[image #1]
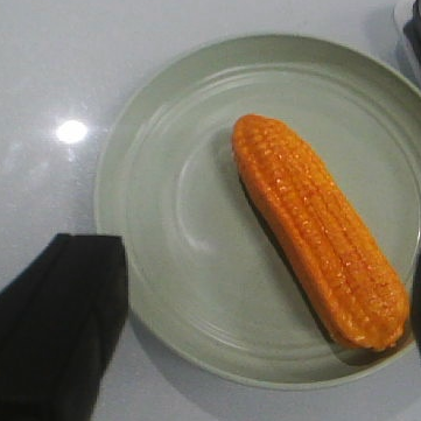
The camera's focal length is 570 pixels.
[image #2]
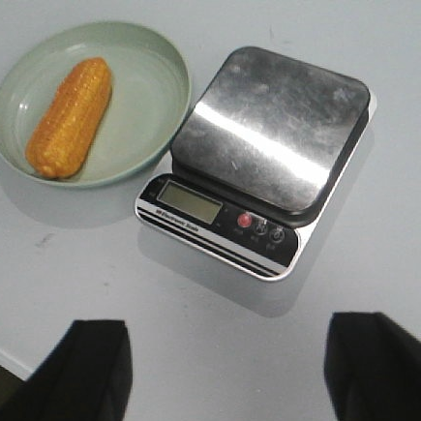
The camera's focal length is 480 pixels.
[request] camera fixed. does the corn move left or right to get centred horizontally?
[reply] right
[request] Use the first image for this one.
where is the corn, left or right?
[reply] right
